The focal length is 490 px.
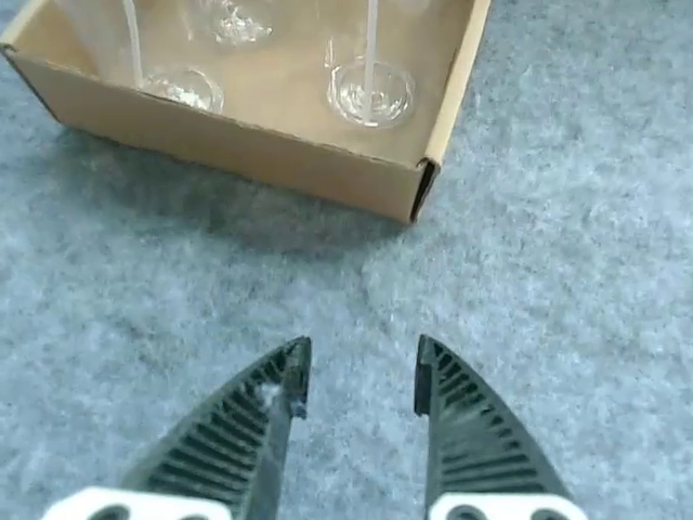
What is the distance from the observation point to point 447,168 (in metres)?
0.19

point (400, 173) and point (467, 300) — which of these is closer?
point (400, 173)

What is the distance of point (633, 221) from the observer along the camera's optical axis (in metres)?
0.18

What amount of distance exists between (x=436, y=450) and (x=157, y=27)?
21.5 centimetres

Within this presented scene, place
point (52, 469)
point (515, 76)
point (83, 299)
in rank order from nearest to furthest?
1. point (52, 469)
2. point (83, 299)
3. point (515, 76)

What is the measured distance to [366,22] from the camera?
0.22 meters

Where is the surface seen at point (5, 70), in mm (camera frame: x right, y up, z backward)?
(-151, 81, -208)

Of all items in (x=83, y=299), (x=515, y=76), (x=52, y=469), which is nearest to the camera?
(x=52, y=469)

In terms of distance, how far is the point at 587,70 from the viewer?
0.706 feet

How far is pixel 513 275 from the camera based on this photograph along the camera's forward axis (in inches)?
6.92

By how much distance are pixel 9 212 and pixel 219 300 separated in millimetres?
88

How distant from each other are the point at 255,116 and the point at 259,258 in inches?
2.47

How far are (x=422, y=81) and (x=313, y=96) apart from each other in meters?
0.05

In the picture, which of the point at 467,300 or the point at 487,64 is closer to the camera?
the point at 467,300

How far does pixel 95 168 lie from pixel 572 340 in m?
0.19

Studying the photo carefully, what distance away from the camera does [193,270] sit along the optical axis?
0.570 ft

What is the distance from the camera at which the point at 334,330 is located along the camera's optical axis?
166mm

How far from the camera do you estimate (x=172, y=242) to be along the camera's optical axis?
0.18 metres

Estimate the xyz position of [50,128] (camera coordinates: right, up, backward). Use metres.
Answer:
(-0.124, 0.053, -0.196)

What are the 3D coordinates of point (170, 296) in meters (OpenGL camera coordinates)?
(-0.065, -0.012, -0.170)

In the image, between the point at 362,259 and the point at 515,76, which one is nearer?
the point at 362,259

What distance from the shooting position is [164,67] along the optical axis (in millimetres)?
209

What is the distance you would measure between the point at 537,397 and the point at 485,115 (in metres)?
0.11
